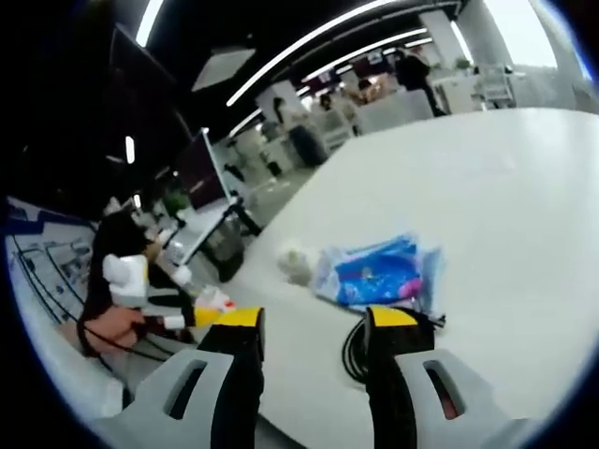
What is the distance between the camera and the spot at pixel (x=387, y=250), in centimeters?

about 28.7 centimeters

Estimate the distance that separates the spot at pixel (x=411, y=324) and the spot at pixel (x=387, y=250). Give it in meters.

about 0.223 meters

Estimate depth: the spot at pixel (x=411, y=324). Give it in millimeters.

about 76 millimeters

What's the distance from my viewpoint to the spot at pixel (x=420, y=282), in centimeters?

about 22.2 centimeters

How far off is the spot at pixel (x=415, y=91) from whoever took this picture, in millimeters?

about 799 millimeters

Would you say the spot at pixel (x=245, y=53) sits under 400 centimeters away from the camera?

yes

